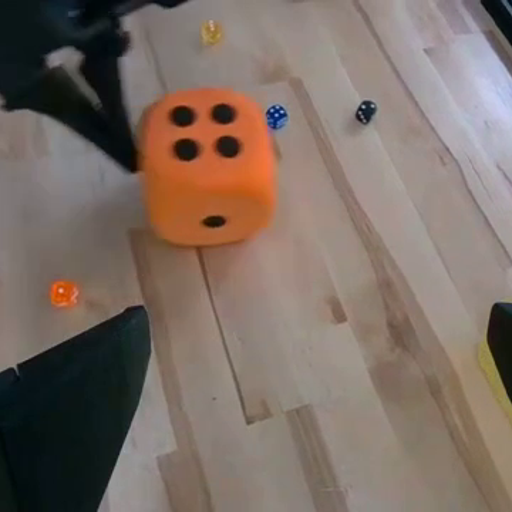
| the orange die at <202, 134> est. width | 3.0 inches |
